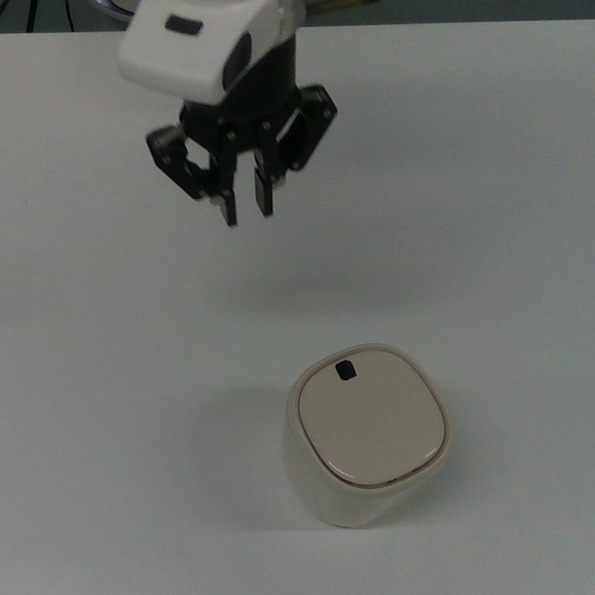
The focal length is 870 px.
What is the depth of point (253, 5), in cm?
46.7
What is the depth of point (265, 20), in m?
0.480
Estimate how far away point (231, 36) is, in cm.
46.5
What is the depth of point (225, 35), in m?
0.465
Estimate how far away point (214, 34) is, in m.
0.465
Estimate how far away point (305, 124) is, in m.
0.614
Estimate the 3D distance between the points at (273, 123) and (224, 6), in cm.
12.6
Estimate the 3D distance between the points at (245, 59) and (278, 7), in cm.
3.4
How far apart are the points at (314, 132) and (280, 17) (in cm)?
13.2
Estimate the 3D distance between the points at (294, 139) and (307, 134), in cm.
2.8
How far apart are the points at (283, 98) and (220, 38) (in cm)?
9.8
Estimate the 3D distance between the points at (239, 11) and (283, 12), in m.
0.035
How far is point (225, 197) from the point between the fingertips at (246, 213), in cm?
3.8
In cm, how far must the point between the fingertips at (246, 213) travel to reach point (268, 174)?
5.2
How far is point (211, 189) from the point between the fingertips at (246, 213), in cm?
5.3
